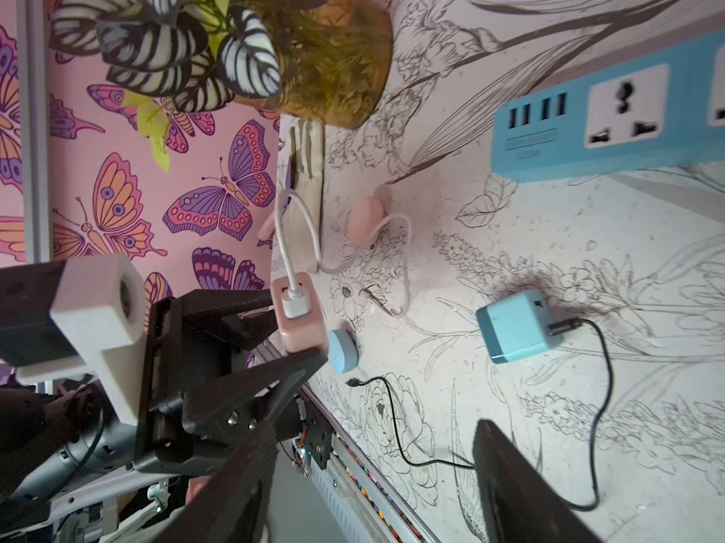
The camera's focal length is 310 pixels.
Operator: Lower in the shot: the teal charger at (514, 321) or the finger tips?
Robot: the finger tips
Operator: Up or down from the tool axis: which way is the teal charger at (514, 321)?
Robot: down
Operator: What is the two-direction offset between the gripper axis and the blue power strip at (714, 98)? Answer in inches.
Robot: 6.1 in to the right / 3.5 in up
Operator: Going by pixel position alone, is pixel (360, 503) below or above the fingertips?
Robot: below
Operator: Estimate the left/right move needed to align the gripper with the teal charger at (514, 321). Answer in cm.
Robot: 10.0 cm to the right
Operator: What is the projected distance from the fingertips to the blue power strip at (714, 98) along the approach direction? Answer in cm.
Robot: 9.5 cm
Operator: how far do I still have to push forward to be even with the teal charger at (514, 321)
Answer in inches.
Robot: 4.6 in
